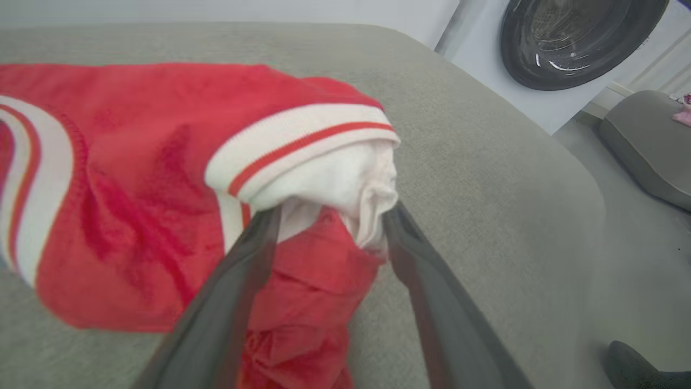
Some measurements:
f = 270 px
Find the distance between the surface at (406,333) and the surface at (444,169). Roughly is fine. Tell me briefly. approx 15cm
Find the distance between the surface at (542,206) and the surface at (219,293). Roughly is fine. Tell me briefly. approx 31cm
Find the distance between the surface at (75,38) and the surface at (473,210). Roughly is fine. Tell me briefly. approx 39cm
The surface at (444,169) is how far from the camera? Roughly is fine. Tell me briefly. About 24cm.
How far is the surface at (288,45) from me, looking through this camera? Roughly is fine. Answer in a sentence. It's roughly 32cm from the lens.
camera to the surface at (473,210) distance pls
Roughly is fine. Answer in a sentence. I'd estimate 23cm.
